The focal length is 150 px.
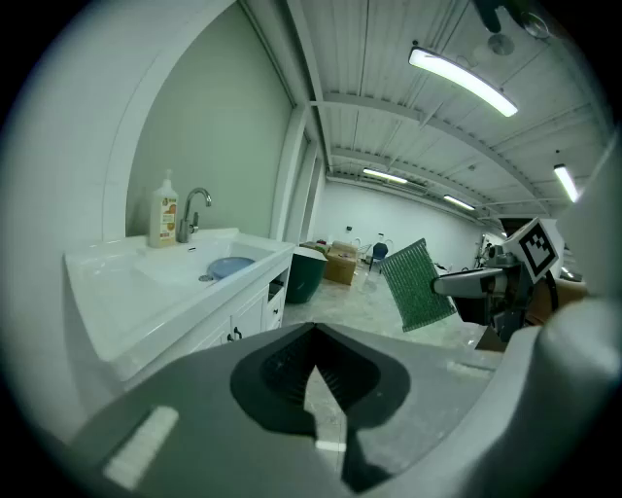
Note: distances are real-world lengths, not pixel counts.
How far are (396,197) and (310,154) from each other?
2723mm

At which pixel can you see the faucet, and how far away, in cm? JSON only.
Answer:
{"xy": [184, 230], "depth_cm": 54.2}

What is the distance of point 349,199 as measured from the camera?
12.521 feet

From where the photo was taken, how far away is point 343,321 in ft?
4.680

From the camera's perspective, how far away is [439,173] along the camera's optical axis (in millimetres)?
2494

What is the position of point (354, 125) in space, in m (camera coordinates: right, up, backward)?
(0.709, 2.099, -2.003)

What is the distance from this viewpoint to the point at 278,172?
165.8 centimetres

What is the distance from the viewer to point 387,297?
7.232 feet

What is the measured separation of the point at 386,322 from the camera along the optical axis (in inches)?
59.38

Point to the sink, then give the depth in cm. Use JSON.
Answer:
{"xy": [175, 265], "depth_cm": 48.0}

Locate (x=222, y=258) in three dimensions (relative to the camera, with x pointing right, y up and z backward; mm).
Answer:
(-505, -48, -747)

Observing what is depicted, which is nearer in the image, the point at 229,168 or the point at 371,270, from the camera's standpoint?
the point at 229,168

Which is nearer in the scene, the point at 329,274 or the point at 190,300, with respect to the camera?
the point at 190,300

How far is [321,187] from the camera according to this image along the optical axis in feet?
11.368

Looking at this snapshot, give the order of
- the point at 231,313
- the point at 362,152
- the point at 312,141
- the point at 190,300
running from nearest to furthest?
the point at 190,300 < the point at 231,313 < the point at 312,141 < the point at 362,152

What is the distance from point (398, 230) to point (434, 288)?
14.149 ft

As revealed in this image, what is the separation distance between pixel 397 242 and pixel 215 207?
14.102 feet

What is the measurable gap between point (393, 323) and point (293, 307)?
1.186m

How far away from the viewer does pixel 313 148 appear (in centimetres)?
232.8
